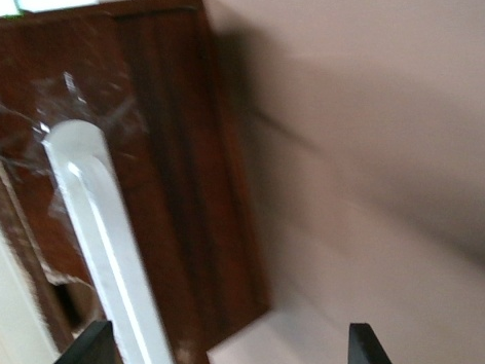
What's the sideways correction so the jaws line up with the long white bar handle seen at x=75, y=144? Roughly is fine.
Left: 0.10 meters
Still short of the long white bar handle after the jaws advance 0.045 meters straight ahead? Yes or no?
Yes
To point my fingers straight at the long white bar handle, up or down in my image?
Up
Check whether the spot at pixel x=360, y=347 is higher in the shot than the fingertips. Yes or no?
No
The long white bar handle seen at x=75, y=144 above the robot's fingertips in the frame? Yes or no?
Yes
